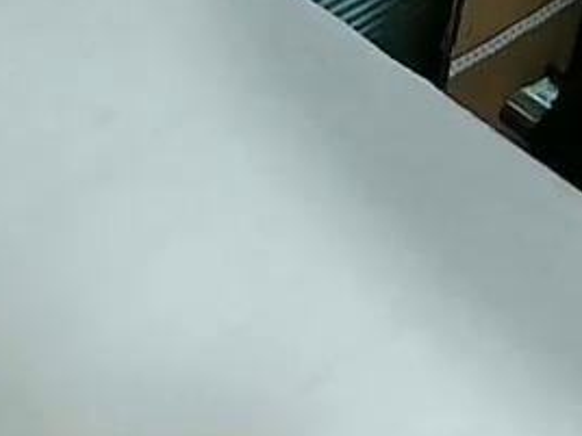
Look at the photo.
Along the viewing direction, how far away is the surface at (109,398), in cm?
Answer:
Seen from the camera, the surface at (109,398) lies at a depth of 40.3 cm.
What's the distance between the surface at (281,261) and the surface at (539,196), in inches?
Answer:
As the crow flies, the surface at (281,261) to the surface at (539,196) is 5.2 in.
